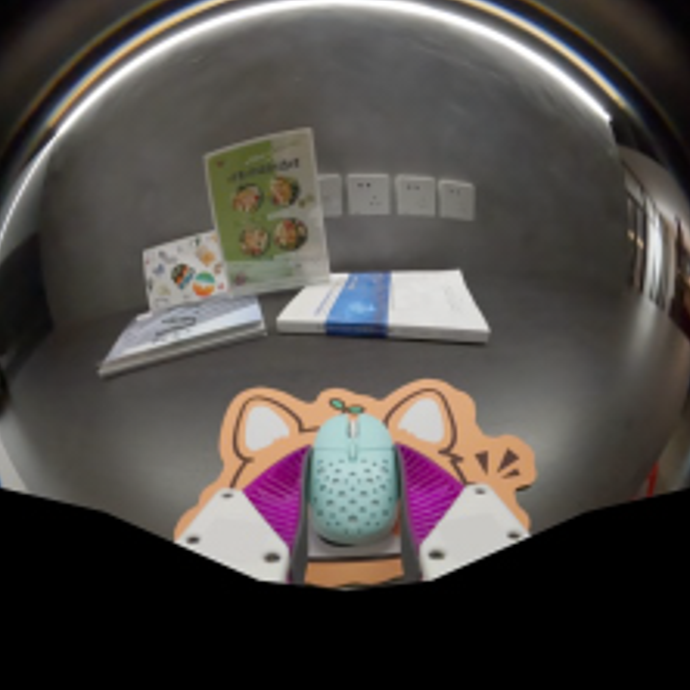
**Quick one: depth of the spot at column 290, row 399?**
Roughly 263 millimeters.

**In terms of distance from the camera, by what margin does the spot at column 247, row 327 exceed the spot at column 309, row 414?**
Roughly 138 millimeters.

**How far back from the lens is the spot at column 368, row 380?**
Roughly 290 millimeters.

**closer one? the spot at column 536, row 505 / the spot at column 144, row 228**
The spot at column 536, row 505.

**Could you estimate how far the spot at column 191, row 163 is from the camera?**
Roughly 420 millimeters.

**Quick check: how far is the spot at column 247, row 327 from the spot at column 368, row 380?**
Roughly 201 millimeters.

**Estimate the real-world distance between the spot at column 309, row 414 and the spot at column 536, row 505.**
Roughly 215 millimeters.

